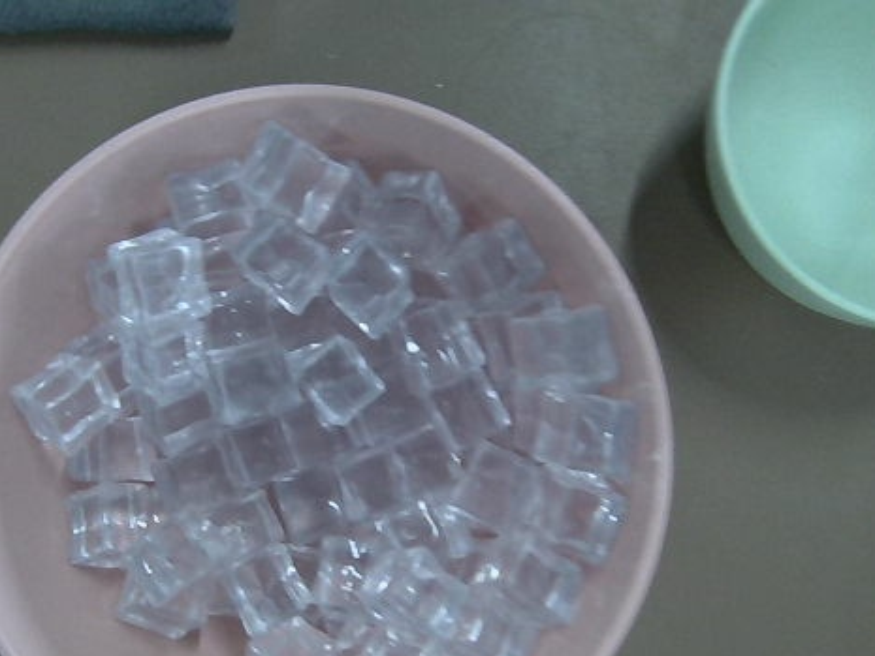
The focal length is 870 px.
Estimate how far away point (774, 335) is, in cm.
32.6
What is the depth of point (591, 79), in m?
0.333
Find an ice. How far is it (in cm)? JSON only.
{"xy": [335, 376], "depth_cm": 27.6}
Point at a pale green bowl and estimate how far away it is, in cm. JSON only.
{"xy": [834, 132], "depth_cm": 32.4}
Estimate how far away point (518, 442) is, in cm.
27.4
